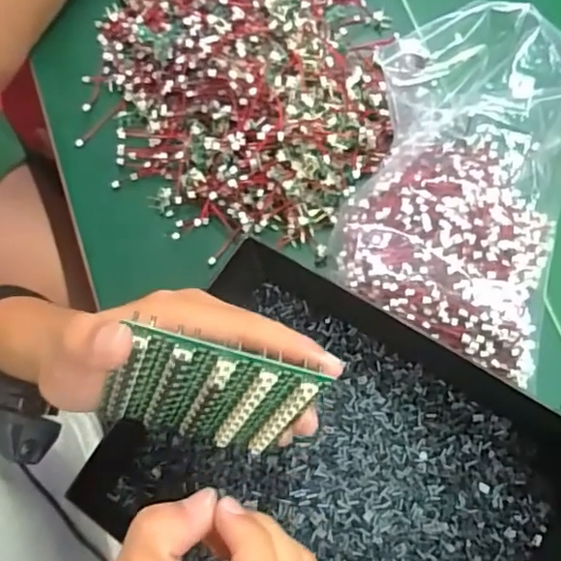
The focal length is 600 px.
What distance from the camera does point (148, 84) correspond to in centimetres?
49.1

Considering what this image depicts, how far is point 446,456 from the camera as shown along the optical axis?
338 mm

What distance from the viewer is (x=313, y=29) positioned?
434mm

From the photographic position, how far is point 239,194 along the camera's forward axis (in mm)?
448

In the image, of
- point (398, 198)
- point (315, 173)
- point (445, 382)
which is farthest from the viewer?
point (315, 173)

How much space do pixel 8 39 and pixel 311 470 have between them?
1.337 ft

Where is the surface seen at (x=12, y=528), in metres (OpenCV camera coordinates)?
(-0.166, 0.153, 0.346)

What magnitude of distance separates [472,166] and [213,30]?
0.653ft

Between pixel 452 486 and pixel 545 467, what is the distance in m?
0.05

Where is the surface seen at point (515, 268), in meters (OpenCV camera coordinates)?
(0.144, -0.005, 0.378)

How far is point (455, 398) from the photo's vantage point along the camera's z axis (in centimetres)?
35.5

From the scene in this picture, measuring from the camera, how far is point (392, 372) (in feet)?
1.19

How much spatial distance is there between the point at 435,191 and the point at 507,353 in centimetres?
11.4

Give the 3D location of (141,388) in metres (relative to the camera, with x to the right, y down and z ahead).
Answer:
(-0.062, 0.049, 0.262)

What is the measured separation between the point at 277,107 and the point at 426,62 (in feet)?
0.32

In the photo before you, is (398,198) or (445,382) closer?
(445,382)

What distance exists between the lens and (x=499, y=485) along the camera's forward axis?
33.1 cm

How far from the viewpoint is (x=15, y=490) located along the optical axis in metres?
0.37

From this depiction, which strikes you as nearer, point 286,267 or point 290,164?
point 286,267

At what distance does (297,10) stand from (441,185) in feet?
0.49

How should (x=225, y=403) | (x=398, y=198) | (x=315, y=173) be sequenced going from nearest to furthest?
(x=225, y=403)
(x=398, y=198)
(x=315, y=173)

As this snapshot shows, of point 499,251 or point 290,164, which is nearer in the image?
point 499,251

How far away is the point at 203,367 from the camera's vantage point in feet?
0.80
